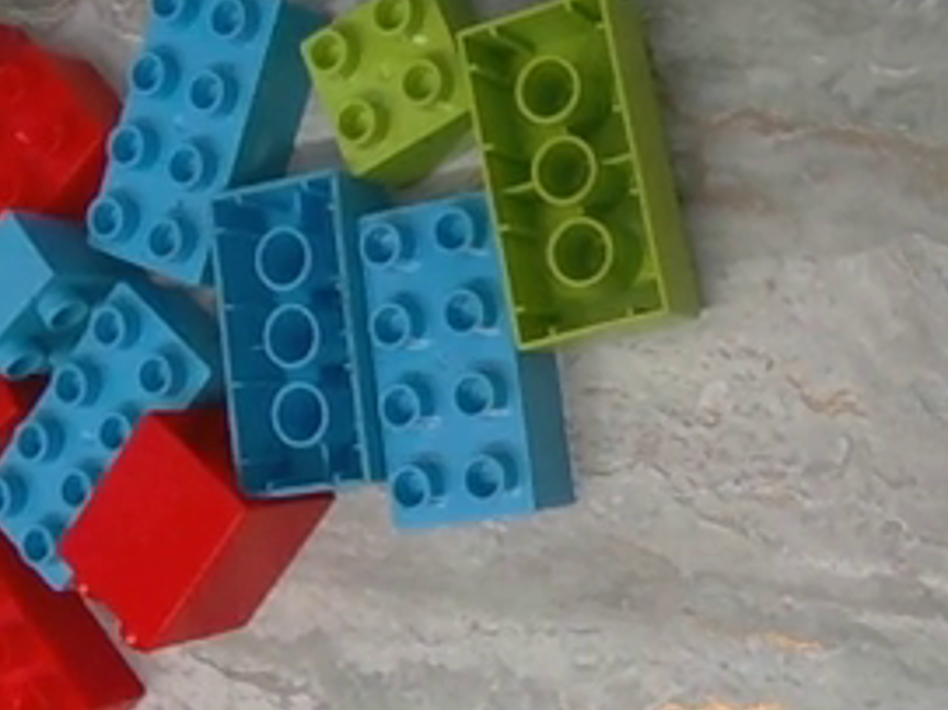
Prompt: If the light blue lego at x=218, y=82 drifted to the left in the image and the green brick at x=568, y=117 didn't move, would the two get closer horizontally?
Response: no

Prompt: Which horizontal direction in the image must a gripper holding the light blue lego at x=218, y=82 go to deliver it to the green brick at x=568, y=117, left or right?
Response: right

